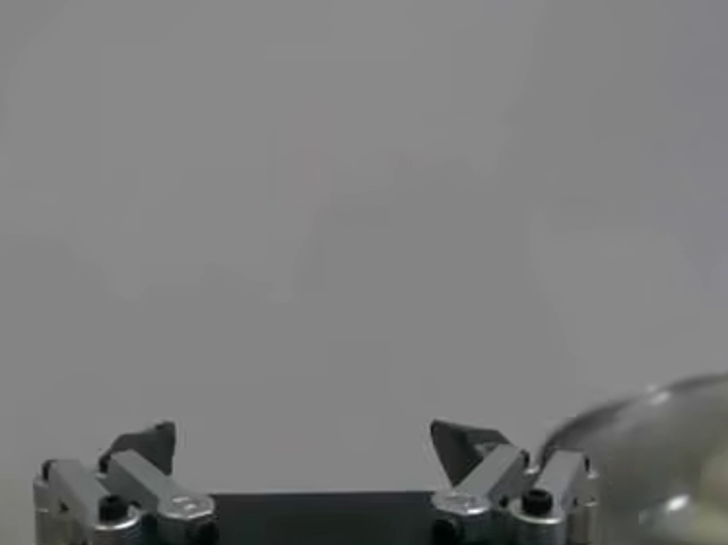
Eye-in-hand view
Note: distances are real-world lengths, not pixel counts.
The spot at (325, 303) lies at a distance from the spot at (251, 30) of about 27.5 cm.
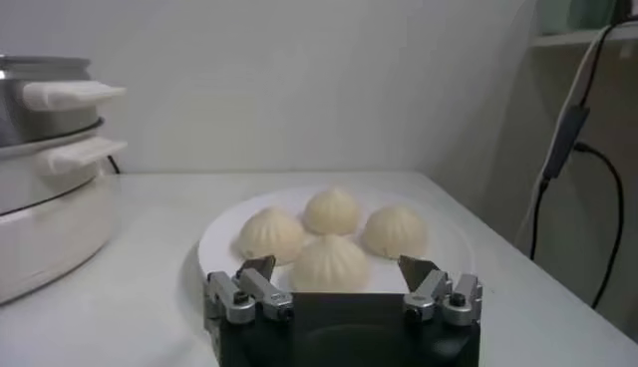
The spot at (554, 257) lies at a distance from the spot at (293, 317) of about 98.6 cm.
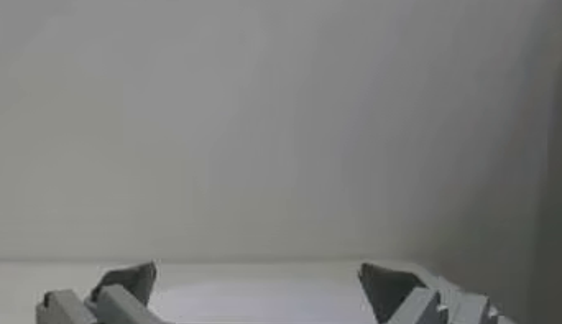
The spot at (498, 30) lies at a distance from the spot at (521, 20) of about 3.6 cm.
